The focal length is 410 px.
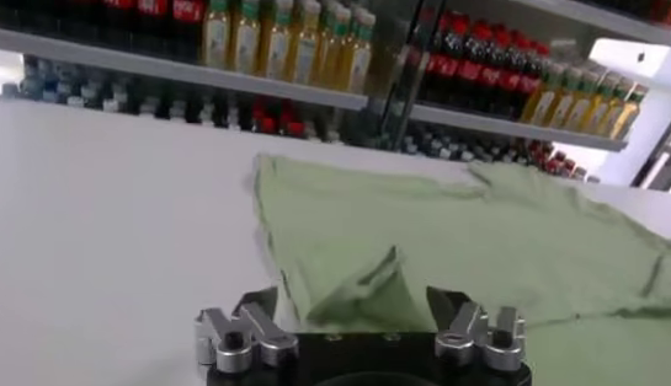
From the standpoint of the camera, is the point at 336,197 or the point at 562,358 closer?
the point at 562,358

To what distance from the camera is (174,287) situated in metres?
0.28

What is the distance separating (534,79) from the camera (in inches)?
47.50

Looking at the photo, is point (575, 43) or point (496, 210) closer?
point (496, 210)

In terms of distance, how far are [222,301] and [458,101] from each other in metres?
1.07

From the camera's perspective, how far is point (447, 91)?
1171 mm

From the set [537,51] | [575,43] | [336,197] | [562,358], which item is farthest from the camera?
[575,43]

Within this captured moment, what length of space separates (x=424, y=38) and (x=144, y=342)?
90.8 cm

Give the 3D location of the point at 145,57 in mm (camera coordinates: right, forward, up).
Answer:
(-427, 908, 306)

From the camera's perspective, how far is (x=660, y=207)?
2.295 feet

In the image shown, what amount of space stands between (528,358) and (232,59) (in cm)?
90.1

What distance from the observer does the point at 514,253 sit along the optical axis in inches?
17.01

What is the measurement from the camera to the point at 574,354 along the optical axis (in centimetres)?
31.6

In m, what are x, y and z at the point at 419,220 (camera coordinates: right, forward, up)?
(0.090, 0.440, -0.030)

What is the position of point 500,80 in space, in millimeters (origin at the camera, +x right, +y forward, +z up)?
(477, 1183, 325)

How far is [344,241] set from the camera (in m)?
0.37

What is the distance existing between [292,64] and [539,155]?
979 mm

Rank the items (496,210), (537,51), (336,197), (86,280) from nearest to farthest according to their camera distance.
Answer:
(86,280)
(336,197)
(496,210)
(537,51)

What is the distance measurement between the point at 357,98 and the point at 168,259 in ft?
2.77

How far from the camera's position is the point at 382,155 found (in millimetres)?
578

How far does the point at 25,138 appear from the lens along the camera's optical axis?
0.38m

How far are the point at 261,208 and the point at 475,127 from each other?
3.247 ft

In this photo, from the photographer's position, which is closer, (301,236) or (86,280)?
(86,280)
